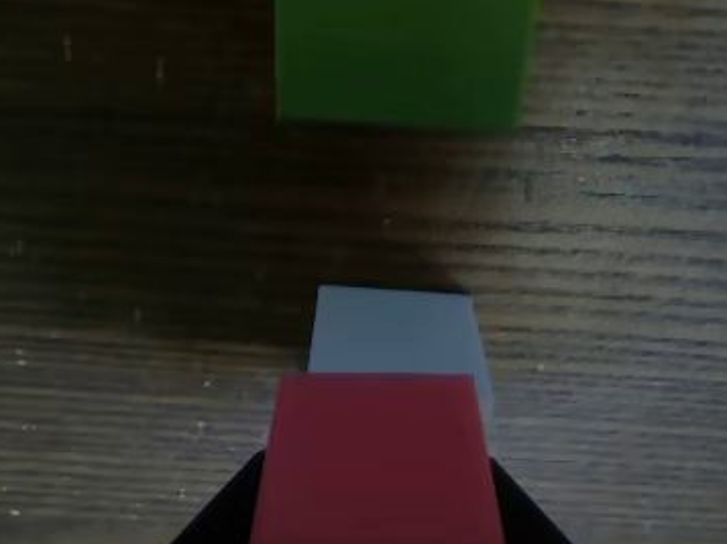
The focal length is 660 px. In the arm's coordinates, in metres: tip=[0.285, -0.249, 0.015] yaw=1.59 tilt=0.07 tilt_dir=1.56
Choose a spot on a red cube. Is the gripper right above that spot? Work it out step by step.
Red cube: at (377, 530)
Where the gripper would land: (366, 381)
Offset right in the picture ≈ 0.001 m
Offset up in the picture ≈ 0.020 m (as if seen from straight overhead; perspective puts the point's pixel below the landing spot)
Picture right, in the arm's axes = (cos(yaw), sin(yaw)) = (cos(1.59), sin(1.59)) = (-0.019, 1.000)
Picture up, in the arm's axes = (-sin(yaw), cos(yaw)) = (-1.000, -0.019)
Move = offset right * picture right + offset up * picture up = 0.001 * (-0.019, 1.000) + 0.020 * (-1.000, -0.019) = (-0.020, 0.001) m
Target = tip + move = (0.285, -0.249) + (-0.020, 0.001) = (0.265, -0.248) m
Length of the move = sqrt((-0.020)^2 + 0.001^2) = 0.02002 m
Lined up (within 0.02 m)? 0.02002 >= 0.02, so no
